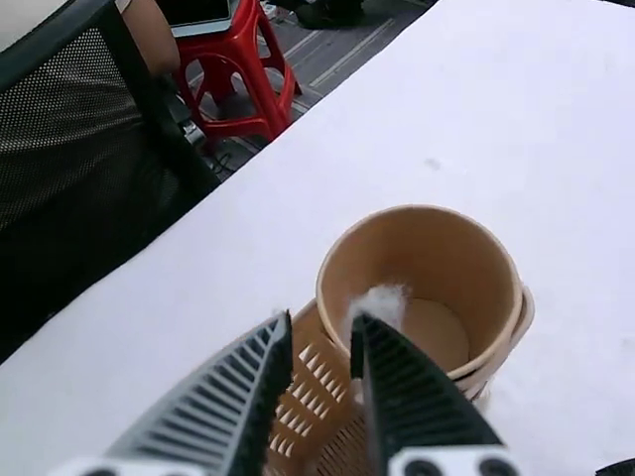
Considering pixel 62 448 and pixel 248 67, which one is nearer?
pixel 62 448

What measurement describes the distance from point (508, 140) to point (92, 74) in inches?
19.27

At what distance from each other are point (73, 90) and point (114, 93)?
56 mm

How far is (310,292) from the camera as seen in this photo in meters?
0.387

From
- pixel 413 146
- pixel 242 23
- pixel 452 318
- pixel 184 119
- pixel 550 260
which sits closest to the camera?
pixel 452 318

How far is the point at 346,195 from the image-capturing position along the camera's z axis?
0.435m

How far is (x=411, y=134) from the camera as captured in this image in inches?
18.09

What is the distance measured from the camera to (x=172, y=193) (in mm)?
754

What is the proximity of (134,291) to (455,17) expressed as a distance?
1.582 ft

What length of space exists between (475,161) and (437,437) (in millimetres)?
379

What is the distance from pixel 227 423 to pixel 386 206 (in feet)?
1.134

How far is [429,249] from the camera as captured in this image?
0.729 ft

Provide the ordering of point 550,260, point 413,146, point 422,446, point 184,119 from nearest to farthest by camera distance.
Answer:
point 422,446 → point 550,260 → point 413,146 → point 184,119

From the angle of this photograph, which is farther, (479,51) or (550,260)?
(479,51)

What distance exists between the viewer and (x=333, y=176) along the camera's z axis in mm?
453

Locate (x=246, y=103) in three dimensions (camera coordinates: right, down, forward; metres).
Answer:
(-0.250, -0.476, 1.584)

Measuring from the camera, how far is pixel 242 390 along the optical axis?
99mm

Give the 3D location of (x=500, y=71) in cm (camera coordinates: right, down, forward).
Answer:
(19.5, -17.7, 47.9)

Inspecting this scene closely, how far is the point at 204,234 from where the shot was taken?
0.448 meters

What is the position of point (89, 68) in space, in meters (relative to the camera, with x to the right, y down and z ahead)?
(-0.278, -0.207, 0.549)

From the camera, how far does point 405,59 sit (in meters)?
0.526

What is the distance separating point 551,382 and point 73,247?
596mm

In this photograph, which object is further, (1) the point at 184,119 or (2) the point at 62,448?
(1) the point at 184,119
